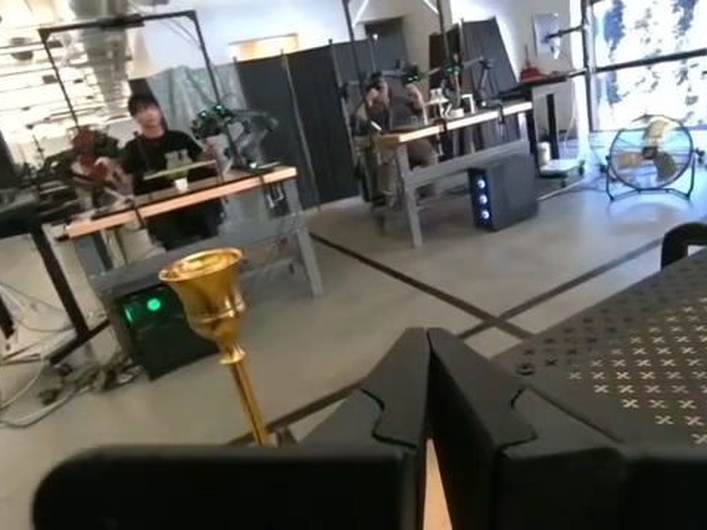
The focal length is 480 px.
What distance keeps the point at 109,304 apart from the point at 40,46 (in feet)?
7.252

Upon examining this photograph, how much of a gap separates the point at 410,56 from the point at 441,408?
543.1 centimetres

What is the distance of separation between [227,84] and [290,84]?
0.706m

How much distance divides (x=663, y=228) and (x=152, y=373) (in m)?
3.182

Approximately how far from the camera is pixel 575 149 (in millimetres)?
4741

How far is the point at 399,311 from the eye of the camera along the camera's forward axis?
2.685 meters

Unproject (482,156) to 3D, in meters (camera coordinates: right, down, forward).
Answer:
(1.039, -0.870, 3.782)

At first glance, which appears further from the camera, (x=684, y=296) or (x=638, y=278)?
(x=638, y=278)

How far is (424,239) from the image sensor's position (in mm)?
3853

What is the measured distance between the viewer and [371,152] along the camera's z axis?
4.504 meters

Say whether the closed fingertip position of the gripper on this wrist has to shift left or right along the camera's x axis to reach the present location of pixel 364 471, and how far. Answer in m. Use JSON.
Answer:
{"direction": "left", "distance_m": 0.017}

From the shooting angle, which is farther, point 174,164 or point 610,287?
point 174,164

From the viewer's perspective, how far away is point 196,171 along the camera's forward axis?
2910mm

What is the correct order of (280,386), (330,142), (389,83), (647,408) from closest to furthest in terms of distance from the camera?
1. (647,408)
2. (280,386)
3. (389,83)
4. (330,142)

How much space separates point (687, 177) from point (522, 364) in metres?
4.301

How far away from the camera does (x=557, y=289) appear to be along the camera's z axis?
2477 mm

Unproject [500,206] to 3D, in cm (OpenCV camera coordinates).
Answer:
(114.7, -45.4, 366.3)

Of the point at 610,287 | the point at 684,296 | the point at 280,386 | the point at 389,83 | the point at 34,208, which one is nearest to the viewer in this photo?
the point at 684,296

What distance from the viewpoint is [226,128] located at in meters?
2.929

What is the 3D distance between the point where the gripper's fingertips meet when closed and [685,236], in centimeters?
67.3

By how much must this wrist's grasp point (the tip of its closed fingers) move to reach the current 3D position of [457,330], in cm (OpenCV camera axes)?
(49.4, 30.2, 220.4)

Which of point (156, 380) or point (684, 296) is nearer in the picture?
point (684, 296)

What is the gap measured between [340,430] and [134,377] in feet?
9.216

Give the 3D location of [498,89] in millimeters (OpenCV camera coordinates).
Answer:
(1253, -1517, 4040)

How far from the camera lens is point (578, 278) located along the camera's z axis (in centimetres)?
255.7

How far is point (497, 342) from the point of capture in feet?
7.013

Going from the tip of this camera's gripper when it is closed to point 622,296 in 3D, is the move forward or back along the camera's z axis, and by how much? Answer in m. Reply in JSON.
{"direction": "forward", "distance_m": 0.195}
